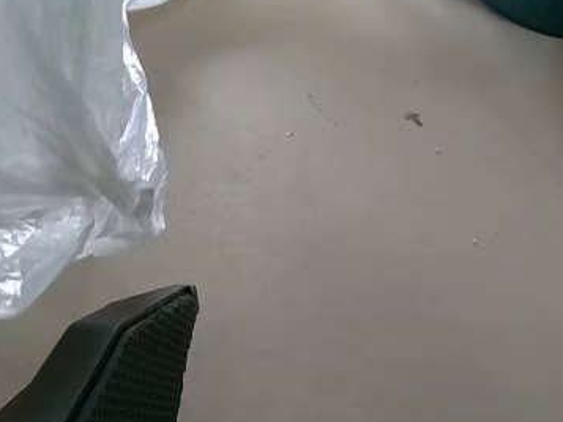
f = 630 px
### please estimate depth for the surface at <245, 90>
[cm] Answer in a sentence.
The surface at <245, 90> lies at roughly 19.8 centimetres from the camera.

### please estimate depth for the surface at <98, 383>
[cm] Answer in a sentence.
The surface at <98, 383> lies at roughly 6.9 centimetres from the camera.

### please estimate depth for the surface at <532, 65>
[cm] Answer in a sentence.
The surface at <532, 65> lies at roughly 26.0 centimetres from the camera.

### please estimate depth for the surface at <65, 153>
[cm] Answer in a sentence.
The surface at <65, 153> lies at roughly 8.9 centimetres from the camera.

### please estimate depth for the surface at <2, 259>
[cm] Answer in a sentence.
The surface at <2, 259> lies at roughly 8.4 centimetres from the camera.

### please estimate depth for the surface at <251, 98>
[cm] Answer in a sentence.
The surface at <251, 98> lies at roughly 19.6 centimetres from the camera.

